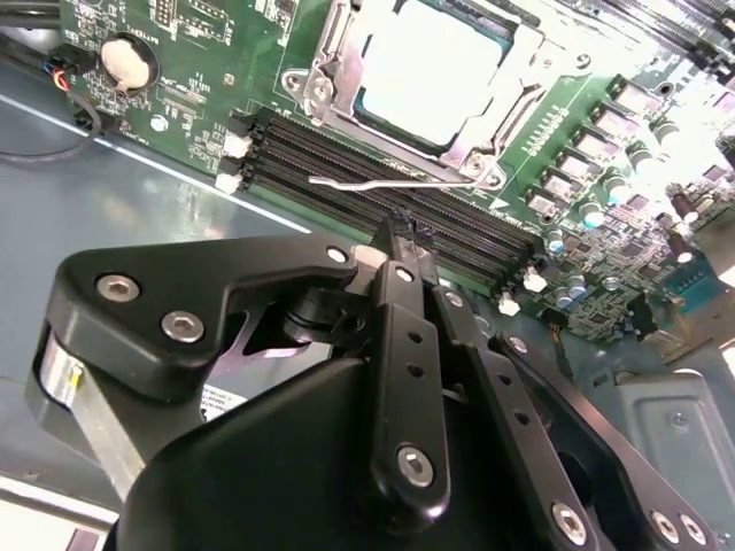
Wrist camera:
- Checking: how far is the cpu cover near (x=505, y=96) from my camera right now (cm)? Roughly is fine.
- The cpu cover near (x=505, y=96) sits about 17 cm away.
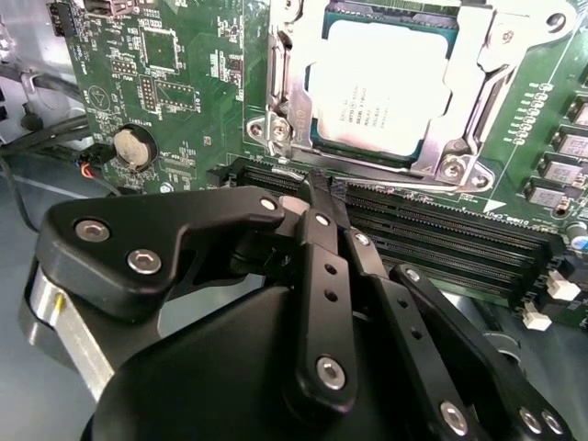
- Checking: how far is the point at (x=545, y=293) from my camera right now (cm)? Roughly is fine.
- The point at (x=545, y=293) sits about 14 cm away.
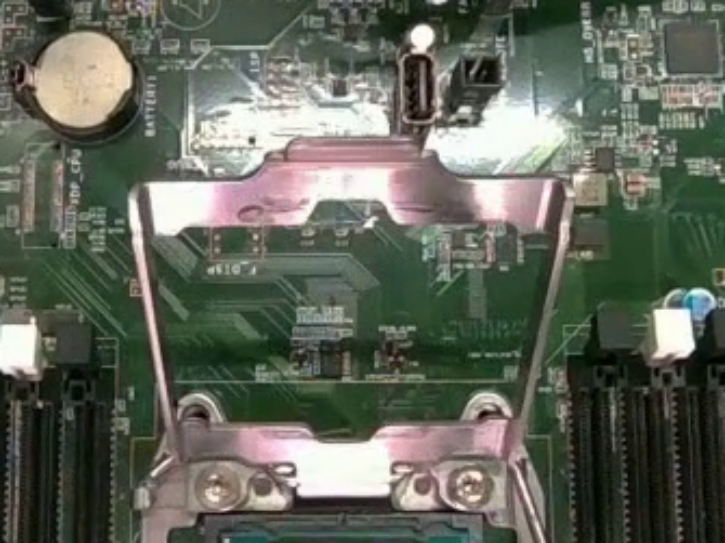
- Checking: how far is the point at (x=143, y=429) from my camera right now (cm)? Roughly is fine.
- The point at (x=143, y=429) sits about 16 cm away.
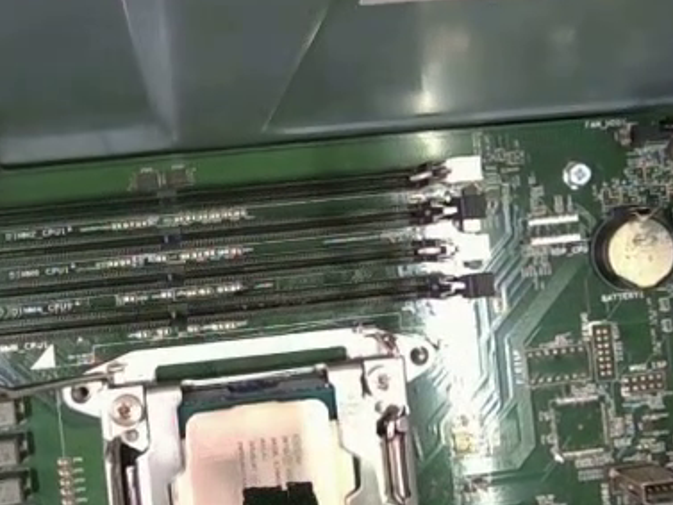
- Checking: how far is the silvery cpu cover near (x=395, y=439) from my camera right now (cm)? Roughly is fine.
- The silvery cpu cover near (x=395, y=439) sits about 20 cm away.
